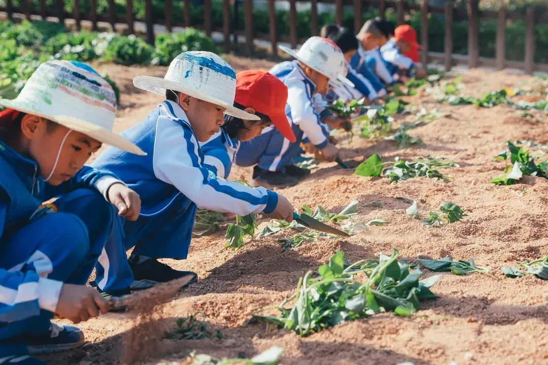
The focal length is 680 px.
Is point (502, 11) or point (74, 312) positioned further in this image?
point (502, 11)

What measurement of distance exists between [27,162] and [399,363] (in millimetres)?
1340

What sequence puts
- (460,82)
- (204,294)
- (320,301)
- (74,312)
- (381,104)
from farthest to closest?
(460,82) > (381,104) > (204,294) > (320,301) > (74,312)

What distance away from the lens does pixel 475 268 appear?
291 centimetres

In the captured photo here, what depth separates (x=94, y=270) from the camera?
3.41 m

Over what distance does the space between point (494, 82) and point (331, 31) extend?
2629 mm

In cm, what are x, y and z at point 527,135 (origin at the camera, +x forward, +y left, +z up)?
(559, -209, 39)

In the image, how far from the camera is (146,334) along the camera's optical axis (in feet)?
7.27

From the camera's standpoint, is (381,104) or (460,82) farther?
(460,82)

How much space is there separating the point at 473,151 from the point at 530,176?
947 mm

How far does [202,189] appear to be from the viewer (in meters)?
2.84

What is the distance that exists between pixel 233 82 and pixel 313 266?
0.91 metres

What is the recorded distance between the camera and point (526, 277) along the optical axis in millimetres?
2850

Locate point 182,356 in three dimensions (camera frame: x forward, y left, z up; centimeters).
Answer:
(219, 29, -56)

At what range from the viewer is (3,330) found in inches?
85.2

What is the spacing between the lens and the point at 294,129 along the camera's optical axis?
5.07 meters

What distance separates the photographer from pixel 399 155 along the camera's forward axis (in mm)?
5230

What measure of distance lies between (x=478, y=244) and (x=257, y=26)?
36.7 feet

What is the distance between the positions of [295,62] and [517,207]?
84.5 inches

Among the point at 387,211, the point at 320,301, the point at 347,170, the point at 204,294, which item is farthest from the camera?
the point at 347,170

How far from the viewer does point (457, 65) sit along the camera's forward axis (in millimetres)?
11836

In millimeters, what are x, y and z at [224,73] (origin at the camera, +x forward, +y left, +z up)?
(3029, 221, 487)

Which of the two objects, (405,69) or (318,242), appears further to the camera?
(405,69)
